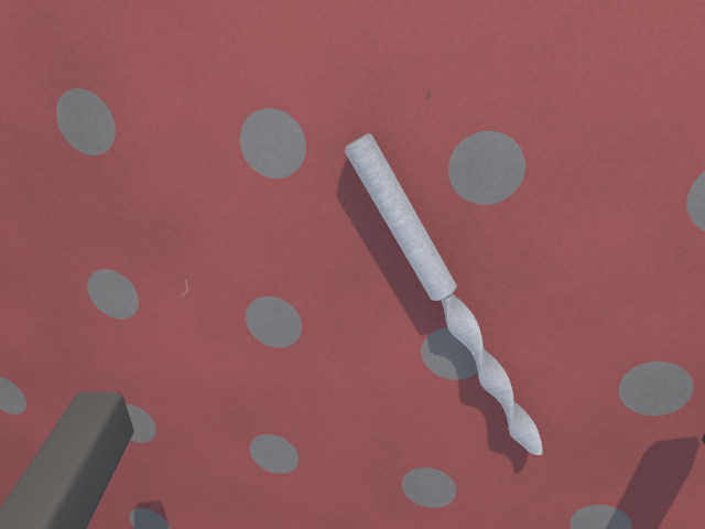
The camera is separated from the spot at pixel (x=264, y=293) by 115 millimetres.
From the lens, the spot at pixel (x=541, y=208) is about 94 millimetres away.
The distance from the spot at pixel (x=142, y=391) to the spot at pixel (x=278, y=393) is 38 millimetres.
Between the spot at pixel (x=592, y=193) and the spot at pixel (x=97, y=384), the more distant from the lens is the spot at pixel (x=97, y=384).
